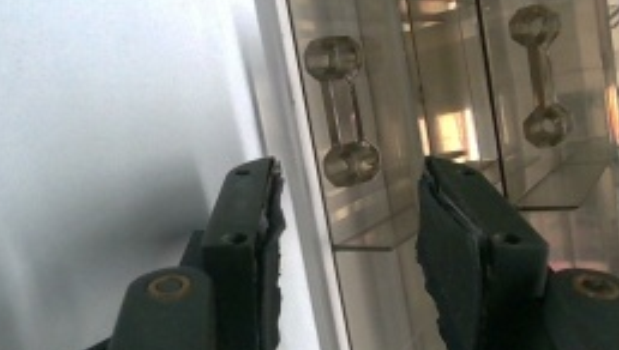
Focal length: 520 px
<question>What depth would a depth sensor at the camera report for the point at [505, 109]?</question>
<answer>Around 13.9 centimeters.</answer>
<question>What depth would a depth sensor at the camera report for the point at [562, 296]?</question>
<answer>Around 6.7 centimeters.</answer>
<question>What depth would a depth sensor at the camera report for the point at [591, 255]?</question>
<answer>Around 13.7 centimeters.</answer>
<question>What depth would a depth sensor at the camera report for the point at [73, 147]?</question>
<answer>Around 9.3 centimeters.</answer>
